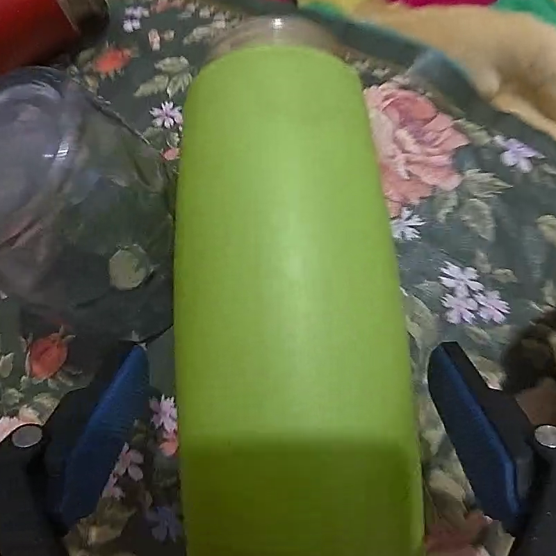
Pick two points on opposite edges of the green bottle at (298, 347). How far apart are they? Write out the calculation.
Physical span ≈ 5.8 cm
Endpoints: (175, 354), (407, 341)
Span in pixels = √((407 − 175)² + (354 − 341)²) = 232 px
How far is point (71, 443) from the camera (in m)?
0.069
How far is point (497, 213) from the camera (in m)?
0.158
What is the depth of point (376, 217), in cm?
11.0
